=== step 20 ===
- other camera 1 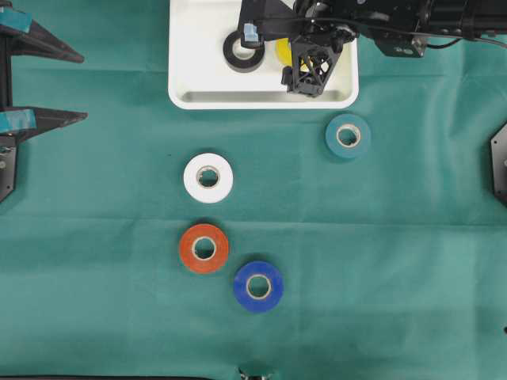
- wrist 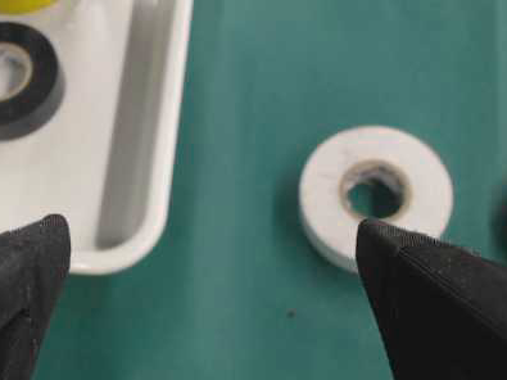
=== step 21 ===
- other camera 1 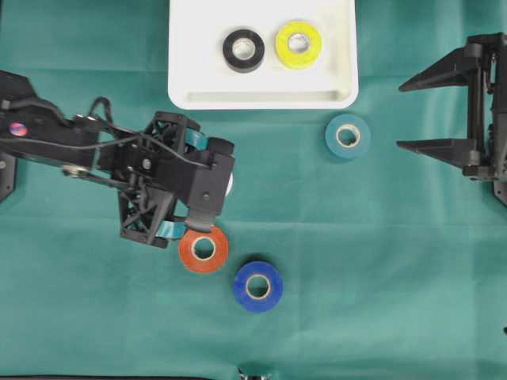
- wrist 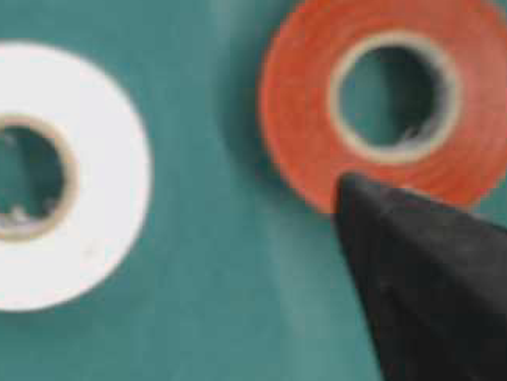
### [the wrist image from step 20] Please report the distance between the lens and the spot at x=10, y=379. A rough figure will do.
13 cm

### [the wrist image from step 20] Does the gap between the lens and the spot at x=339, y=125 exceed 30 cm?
yes

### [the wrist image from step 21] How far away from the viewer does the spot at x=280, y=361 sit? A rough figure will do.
31 cm

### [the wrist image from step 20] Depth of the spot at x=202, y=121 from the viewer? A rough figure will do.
46 cm

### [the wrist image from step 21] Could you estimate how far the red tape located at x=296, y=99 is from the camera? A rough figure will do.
28 cm

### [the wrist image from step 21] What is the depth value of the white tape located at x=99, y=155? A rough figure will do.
28 cm

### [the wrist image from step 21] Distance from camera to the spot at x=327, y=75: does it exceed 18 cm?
yes

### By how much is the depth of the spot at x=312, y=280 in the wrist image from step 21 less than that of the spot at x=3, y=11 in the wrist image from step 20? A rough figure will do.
18 cm

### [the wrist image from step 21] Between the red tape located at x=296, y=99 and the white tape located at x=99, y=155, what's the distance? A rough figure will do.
6 cm

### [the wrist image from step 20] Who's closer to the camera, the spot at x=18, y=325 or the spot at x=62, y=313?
the spot at x=18, y=325

